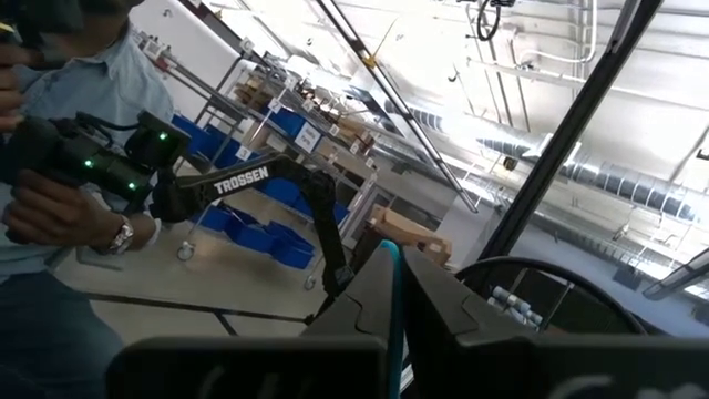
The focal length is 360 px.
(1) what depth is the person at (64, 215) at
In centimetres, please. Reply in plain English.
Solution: The estimated depth of the person at (64, 215) from the camera is 38.2 centimetres.
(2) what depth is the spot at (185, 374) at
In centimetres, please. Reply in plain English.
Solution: The estimated depth of the spot at (185, 374) from the camera is 3.5 centimetres.
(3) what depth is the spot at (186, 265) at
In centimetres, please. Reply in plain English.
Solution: The estimated depth of the spot at (186, 265) from the camera is 267.5 centimetres.
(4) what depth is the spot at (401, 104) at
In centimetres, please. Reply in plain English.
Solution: The estimated depth of the spot at (401, 104) from the camera is 409.2 centimetres.
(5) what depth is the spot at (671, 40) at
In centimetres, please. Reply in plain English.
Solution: The estimated depth of the spot at (671, 40) from the camera is 230.0 centimetres.
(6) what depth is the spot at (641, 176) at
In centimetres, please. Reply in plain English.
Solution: The estimated depth of the spot at (641, 176) from the camera is 302.1 centimetres.
